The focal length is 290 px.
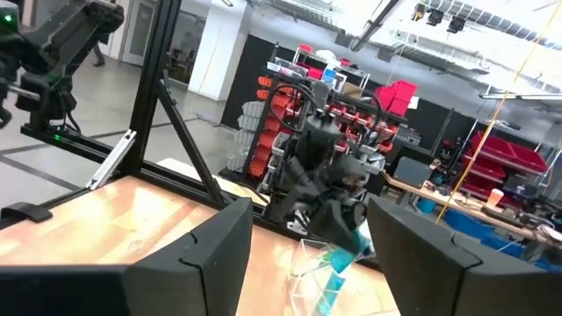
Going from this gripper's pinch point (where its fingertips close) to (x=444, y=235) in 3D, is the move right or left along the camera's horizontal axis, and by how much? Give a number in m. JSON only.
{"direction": "right", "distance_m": 0.031}

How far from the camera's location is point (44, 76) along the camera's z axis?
0.601 metres

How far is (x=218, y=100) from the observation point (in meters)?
5.354

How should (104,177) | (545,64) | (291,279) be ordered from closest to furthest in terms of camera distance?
(291,279)
(104,177)
(545,64)

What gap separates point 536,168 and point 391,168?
3292 millimetres

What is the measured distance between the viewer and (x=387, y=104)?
6.941ft

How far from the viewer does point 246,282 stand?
18.38 inches

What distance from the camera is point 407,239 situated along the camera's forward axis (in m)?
0.078

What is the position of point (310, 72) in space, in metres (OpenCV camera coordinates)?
(0.252, -0.774, 2.520)

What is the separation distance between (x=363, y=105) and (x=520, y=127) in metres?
4.017

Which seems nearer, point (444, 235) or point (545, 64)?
point (444, 235)

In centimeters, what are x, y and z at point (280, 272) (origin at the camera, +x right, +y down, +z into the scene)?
(-0.3, 20.9, 52.3)

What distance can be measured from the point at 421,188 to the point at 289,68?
1.535m

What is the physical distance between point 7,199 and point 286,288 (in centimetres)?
195.6

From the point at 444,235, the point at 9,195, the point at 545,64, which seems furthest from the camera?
the point at 545,64

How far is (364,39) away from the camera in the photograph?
473.7 centimetres

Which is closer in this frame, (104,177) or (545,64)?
(104,177)

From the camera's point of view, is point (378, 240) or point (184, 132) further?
point (184, 132)

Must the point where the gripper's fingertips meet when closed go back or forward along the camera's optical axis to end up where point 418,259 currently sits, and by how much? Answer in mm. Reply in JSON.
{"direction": "back", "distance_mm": 36}

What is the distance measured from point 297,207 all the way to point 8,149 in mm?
2664

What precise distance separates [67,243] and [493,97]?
18.708ft

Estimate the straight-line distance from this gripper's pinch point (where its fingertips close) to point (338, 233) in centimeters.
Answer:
30.5

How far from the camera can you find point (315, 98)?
2.070 ft

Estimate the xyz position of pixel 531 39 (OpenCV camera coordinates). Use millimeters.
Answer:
(3132, -1511, 3518)

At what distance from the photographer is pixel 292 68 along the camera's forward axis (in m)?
2.607

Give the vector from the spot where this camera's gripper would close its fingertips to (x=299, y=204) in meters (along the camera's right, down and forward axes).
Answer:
(0.013, 0.044, 0.288)

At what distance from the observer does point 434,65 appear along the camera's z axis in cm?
462.9
